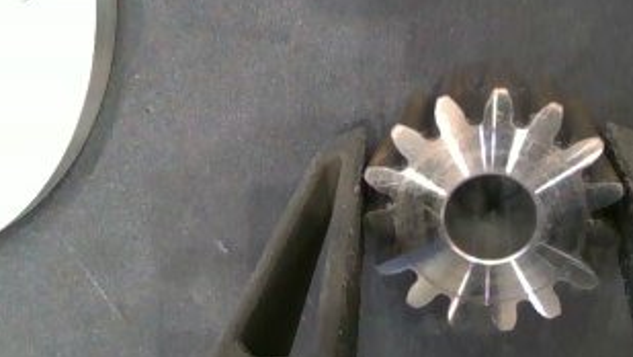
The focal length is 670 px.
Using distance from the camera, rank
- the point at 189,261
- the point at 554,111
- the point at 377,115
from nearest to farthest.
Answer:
1. the point at 554,111
2. the point at 377,115
3. the point at 189,261

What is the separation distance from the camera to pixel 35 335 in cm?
16.8

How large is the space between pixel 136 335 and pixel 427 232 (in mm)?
84

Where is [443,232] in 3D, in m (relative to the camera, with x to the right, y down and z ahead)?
(0.021, 0.009, 0.106)

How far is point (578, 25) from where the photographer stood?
0.372 feet

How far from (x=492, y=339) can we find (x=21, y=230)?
0.11 metres

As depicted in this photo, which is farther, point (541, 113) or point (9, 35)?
point (9, 35)

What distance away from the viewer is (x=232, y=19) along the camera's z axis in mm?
129

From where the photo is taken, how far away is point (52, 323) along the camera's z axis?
165mm

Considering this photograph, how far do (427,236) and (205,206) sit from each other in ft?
0.18

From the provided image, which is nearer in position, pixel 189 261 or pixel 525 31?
pixel 525 31

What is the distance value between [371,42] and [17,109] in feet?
0.23

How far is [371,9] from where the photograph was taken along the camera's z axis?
122mm

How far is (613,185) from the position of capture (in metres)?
0.10

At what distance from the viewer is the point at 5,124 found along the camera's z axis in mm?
141

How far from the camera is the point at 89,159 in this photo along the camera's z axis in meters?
0.15

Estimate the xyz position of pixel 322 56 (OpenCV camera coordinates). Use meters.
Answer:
(0.002, -0.023, 0.127)

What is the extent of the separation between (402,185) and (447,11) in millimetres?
35

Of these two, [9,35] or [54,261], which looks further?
[54,261]

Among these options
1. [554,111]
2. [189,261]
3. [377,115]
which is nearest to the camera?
[554,111]

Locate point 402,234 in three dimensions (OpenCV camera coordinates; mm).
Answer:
(14, 9, 108)

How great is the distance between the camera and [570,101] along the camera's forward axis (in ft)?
0.39

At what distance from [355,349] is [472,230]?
2.9 centimetres
